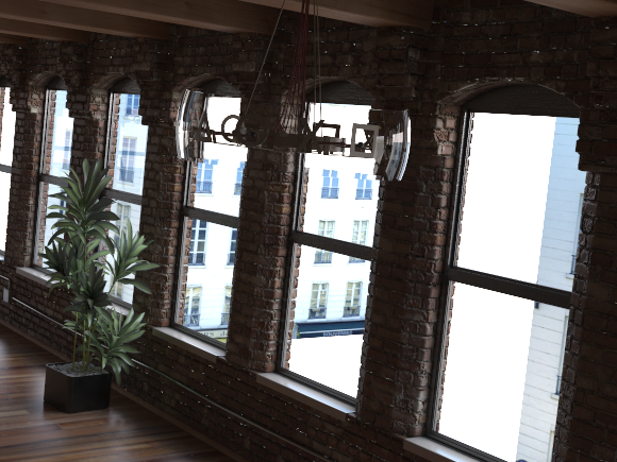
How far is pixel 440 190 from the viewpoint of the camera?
18.6 ft

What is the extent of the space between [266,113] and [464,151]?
2984 mm

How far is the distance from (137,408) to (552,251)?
4.13 m

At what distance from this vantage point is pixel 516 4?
5.11 meters

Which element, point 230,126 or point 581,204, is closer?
point 230,126

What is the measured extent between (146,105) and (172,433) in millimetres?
2773

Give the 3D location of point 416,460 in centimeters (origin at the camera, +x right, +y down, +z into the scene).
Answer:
(63, 135, 568)

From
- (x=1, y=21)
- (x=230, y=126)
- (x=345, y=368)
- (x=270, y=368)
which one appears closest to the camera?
(x=230, y=126)

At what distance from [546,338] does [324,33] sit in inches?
97.1

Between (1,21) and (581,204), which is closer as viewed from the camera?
(581,204)

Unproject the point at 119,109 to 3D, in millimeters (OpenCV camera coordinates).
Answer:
(-1806, -1160, 8877)

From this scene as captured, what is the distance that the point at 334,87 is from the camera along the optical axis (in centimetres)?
650

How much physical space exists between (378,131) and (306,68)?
3.54 meters

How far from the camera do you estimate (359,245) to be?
634 centimetres

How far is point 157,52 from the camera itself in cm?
775

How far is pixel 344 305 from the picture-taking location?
6.43 m

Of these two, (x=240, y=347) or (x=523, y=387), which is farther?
(x=240, y=347)

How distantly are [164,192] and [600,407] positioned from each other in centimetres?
429

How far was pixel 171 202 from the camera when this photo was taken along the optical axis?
7.91 metres

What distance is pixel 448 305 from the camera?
5733 mm

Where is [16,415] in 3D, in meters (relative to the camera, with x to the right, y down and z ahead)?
(-2.32, 1.47, 7.39)

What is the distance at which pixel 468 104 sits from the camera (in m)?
5.61

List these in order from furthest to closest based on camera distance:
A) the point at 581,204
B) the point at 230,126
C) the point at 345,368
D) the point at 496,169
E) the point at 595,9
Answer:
the point at 345,368, the point at 496,169, the point at 581,204, the point at 595,9, the point at 230,126
